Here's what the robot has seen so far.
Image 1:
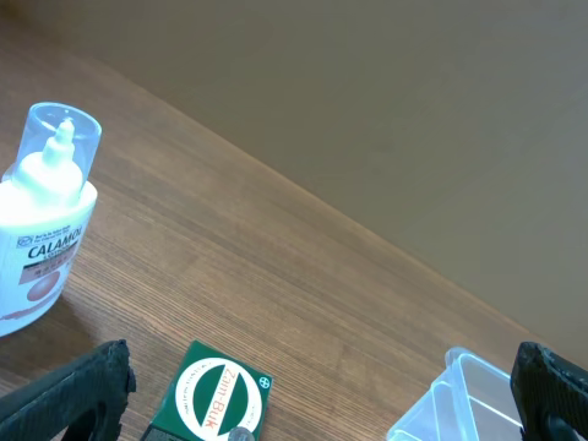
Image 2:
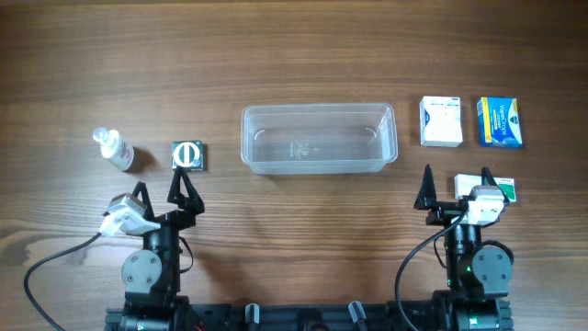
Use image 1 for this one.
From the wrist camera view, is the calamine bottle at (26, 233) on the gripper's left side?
Yes.
